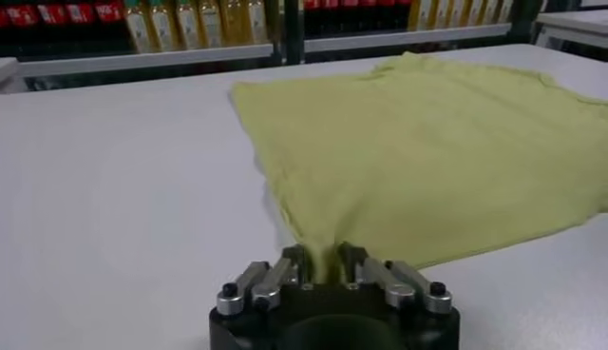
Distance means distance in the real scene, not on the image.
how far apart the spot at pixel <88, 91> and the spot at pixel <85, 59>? 0.546 metres or so.
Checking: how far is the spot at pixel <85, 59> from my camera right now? 0.925 metres, roughly.
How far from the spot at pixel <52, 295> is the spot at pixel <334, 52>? Estimated: 1.282 metres.
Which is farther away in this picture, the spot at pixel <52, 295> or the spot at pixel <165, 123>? Looks like the spot at pixel <165, 123>.
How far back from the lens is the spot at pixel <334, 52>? It's 1.303 metres away.
